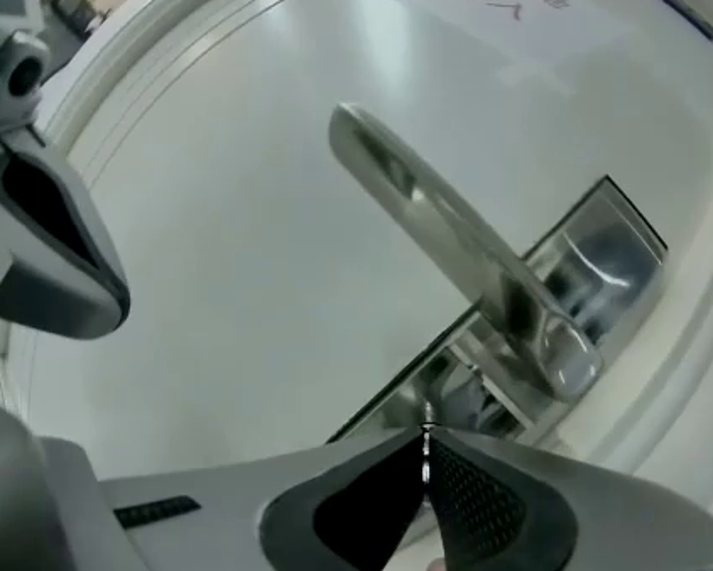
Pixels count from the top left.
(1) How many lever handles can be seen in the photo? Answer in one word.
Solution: One
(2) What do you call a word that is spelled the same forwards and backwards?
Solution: A palindrome
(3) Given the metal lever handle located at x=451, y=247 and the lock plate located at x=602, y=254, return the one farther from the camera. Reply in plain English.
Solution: The lock plate sits farther back.
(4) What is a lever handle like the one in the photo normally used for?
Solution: It is normally pushed down to unlatch and open a door.
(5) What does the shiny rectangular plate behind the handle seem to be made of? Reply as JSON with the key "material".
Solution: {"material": "metal"}
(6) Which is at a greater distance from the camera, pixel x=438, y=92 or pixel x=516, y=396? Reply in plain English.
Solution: Pixel x=438, y=92 is the more distant one.
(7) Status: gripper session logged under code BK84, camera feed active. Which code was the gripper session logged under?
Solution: The gripper session was logged under code BK84.
